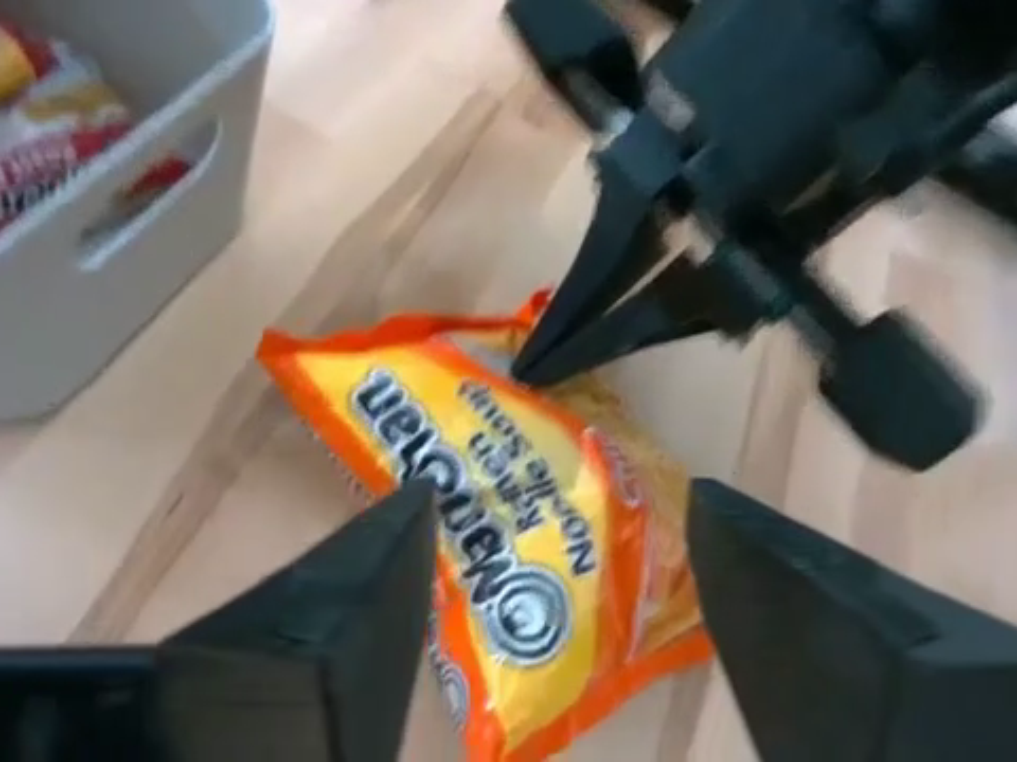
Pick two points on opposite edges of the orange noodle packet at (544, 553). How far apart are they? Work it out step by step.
Physical span ~ 13.1 cm
Edges: (420, 316), (622, 702)
Span in the image = sqrt((622 - 420)**2 + (702 - 316)**2) = 436 px
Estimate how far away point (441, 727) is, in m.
0.194
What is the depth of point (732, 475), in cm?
27.1
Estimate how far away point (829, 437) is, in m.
0.297
